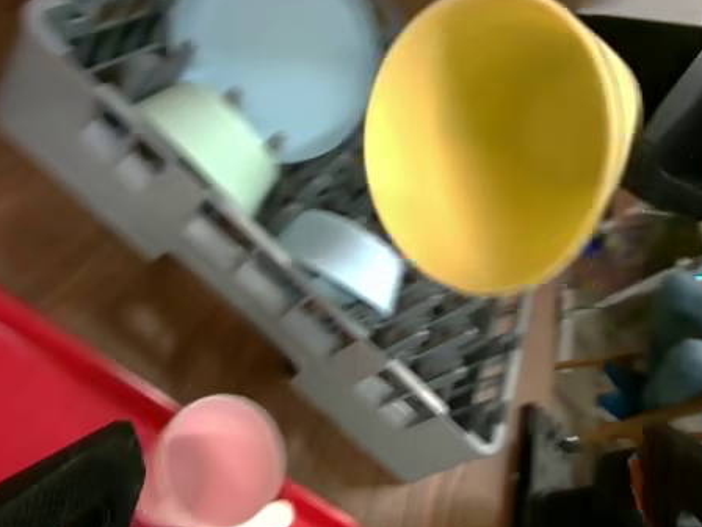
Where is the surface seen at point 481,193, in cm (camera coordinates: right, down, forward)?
(4.0, -2.1, 15.4)

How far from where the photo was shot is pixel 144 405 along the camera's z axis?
365 millimetres

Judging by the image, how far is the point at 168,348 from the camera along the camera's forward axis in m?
0.40

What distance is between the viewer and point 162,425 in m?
0.37

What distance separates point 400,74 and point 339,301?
26.6 cm

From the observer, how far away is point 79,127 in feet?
1.22

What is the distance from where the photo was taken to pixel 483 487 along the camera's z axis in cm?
54.4

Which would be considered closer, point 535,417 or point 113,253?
point 113,253

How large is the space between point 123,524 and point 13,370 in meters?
0.30

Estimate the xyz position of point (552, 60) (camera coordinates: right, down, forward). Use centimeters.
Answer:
(5.1, -5.2, 12.5)

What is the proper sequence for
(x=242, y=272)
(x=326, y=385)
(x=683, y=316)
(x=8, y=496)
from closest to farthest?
(x=8, y=496), (x=242, y=272), (x=326, y=385), (x=683, y=316)

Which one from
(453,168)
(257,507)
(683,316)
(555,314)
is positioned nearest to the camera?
(453,168)

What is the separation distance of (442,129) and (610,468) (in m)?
0.47

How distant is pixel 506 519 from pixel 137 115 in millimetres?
530

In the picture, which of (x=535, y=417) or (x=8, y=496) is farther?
(x=535, y=417)

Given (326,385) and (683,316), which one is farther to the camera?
(683,316)

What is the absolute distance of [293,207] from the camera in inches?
16.41

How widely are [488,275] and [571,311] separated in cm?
243.6

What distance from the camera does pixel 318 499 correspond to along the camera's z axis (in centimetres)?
42.2

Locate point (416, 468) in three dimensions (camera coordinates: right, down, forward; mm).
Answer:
(61, 189, 464)

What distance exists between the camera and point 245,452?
0.34m

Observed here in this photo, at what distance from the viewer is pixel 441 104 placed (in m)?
0.15

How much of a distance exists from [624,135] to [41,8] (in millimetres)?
374
